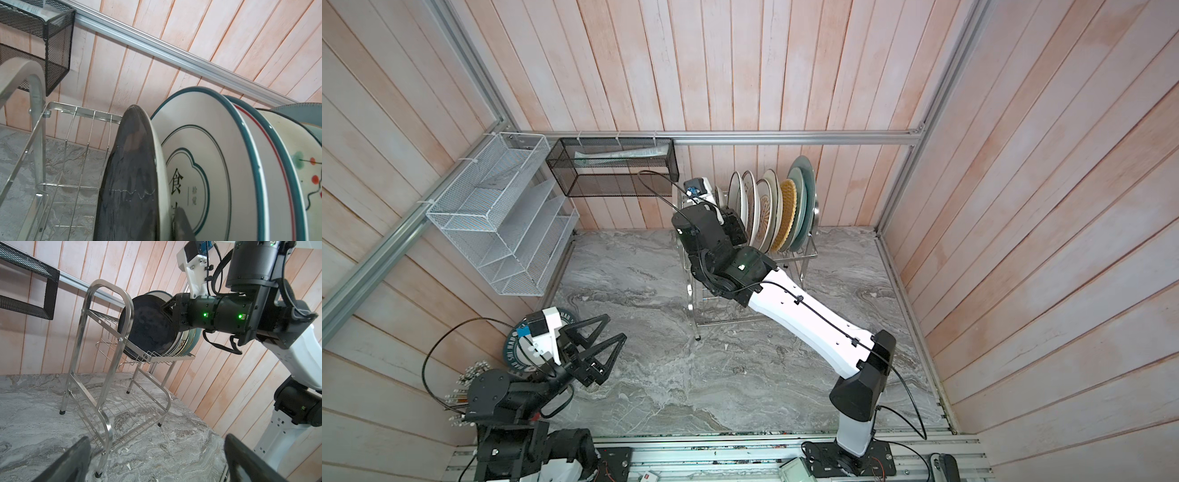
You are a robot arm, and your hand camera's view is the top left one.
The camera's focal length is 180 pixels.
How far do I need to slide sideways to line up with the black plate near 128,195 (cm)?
2.6 centimetres to the left.
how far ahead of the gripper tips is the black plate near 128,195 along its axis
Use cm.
About 3.9 centimetres.
